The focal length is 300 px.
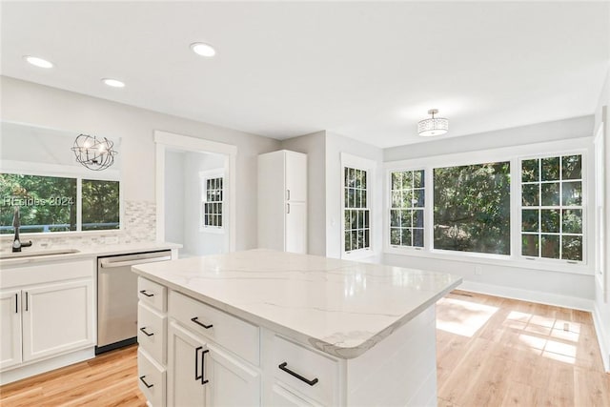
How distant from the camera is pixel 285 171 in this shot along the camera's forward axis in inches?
166

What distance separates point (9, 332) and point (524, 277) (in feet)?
18.5

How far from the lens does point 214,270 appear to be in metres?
1.70

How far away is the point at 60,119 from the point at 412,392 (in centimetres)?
359

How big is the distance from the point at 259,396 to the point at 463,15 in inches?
88.4

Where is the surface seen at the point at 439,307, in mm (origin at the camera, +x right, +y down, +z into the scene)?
(1779, 1370, 3930)

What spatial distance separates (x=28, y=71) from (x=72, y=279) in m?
1.78

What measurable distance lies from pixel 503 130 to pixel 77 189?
551 cm

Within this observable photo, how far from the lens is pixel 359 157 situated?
5027 millimetres

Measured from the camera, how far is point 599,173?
3143 mm

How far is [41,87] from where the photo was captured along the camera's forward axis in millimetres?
2744

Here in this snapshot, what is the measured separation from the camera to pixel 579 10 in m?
1.73

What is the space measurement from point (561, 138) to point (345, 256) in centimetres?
333

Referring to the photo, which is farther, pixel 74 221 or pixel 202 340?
pixel 74 221

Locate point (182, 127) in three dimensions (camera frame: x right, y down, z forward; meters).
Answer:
(-1.53, -0.96, 3.73)

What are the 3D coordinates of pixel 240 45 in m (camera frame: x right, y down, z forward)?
(-0.46, -1.12, 2.11)

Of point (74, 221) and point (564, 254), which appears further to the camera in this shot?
point (564, 254)

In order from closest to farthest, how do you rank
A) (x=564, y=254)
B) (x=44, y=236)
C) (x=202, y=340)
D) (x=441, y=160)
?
(x=202, y=340) < (x=44, y=236) < (x=564, y=254) < (x=441, y=160)

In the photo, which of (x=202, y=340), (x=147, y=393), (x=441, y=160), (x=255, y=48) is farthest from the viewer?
(x=441, y=160)

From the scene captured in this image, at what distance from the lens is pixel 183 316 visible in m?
1.43

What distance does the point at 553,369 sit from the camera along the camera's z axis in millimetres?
2418

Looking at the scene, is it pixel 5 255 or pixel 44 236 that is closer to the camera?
pixel 5 255

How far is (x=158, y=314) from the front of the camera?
1604mm
